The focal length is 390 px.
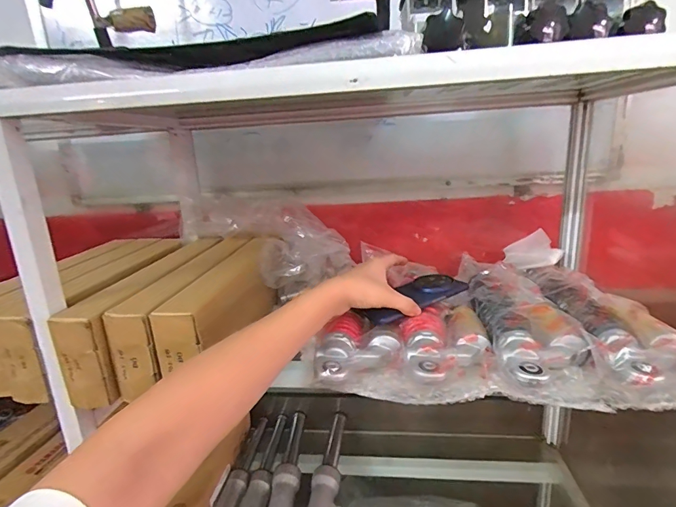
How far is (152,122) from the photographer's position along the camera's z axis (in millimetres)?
656

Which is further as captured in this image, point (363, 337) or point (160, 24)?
point (160, 24)

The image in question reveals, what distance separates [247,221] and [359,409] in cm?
49.4

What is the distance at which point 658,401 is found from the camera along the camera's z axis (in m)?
0.396

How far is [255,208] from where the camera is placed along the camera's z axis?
2.347 feet

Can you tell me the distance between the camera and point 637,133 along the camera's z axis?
0.742m

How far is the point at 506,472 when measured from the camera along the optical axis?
0.788 meters

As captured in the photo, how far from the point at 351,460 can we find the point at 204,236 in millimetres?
544

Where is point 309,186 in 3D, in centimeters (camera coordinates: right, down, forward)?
(-6.2, -14.6, 85.8)

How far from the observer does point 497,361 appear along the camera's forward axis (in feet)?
1.483

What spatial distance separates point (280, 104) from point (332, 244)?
0.273 metres

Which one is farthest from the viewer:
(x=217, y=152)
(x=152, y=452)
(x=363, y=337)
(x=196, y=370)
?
(x=217, y=152)

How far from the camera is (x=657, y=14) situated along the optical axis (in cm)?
43.4

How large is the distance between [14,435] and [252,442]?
43.4cm

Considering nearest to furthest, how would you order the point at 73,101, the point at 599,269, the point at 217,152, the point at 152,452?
the point at 152,452 < the point at 73,101 < the point at 599,269 < the point at 217,152

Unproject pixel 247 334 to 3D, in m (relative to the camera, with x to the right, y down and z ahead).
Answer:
(-0.090, 0.080, 0.390)

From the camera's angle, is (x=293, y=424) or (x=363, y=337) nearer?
(x=363, y=337)

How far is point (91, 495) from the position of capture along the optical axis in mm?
265

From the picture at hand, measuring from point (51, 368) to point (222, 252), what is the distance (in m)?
0.293

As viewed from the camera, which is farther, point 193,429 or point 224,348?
point 224,348

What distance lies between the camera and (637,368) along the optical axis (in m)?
0.406

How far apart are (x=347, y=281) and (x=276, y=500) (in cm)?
46.5

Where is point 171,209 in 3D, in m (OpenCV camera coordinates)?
(-0.388, -0.101, 0.914)
